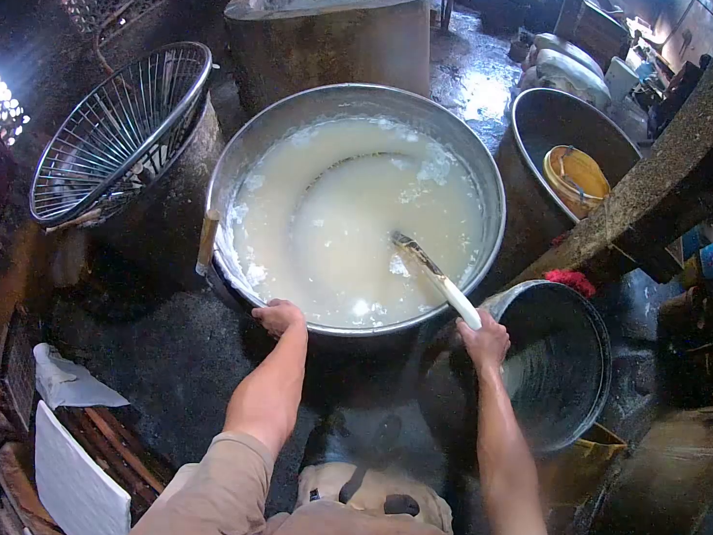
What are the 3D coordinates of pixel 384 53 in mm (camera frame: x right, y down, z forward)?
(154, -1139, 1293)

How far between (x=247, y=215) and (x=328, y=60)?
2.805ft

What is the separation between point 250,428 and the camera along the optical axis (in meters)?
0.266

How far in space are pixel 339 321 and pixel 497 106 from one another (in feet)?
6.991

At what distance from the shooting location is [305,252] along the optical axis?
0.816m

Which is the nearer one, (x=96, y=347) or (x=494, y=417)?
(x=494, y=417)

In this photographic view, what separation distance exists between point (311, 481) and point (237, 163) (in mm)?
872

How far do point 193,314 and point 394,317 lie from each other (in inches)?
42.04

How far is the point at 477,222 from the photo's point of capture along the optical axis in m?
0.812

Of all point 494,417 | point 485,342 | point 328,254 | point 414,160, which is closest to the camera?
point 494,417

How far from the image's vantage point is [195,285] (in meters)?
1.302

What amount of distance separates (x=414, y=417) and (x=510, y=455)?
3.046ft

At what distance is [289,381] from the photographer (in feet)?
1.244

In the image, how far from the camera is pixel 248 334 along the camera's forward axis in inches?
55.37

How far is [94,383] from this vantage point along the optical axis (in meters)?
0.898

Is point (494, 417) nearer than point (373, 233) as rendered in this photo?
Yes

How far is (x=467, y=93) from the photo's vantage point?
1.958m

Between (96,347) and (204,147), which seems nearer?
(204,147)

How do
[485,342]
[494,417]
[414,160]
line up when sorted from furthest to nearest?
[414,160], [485,342], [494,417]

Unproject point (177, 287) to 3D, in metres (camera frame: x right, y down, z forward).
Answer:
(-0.853, 0.099, 1.246)

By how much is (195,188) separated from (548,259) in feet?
3.943

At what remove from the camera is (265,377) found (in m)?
0.356

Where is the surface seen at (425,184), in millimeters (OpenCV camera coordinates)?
(208, -250, 867)
